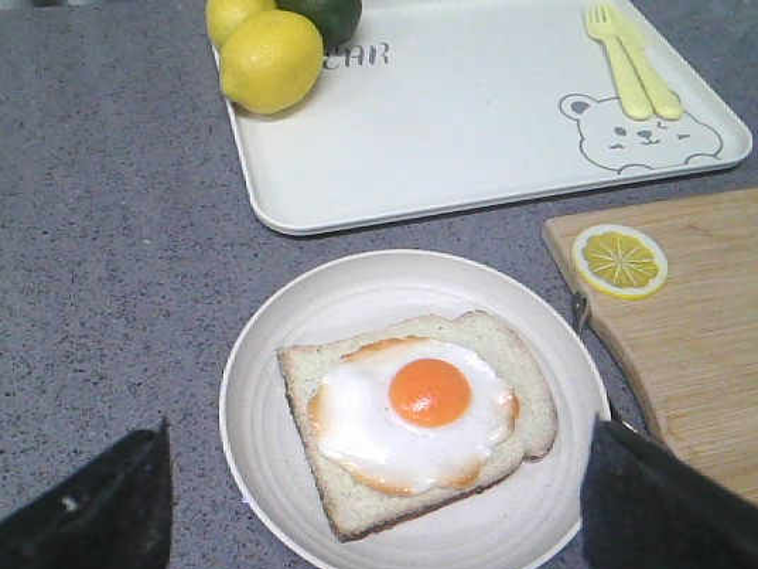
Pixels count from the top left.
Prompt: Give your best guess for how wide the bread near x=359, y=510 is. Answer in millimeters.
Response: 133 millimeters

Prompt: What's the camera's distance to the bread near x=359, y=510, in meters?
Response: 0.32 meters

